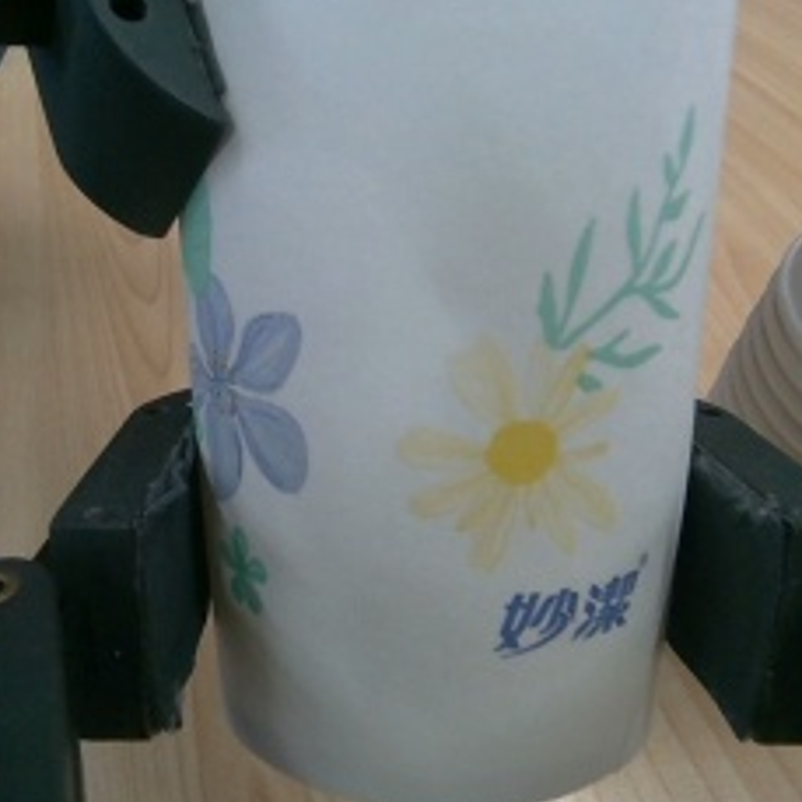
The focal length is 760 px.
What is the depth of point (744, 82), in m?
0.41
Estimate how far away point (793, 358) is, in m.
0.14
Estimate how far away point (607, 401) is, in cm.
6.6
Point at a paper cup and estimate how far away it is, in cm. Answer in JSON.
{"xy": [446, 222], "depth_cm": 5.9}
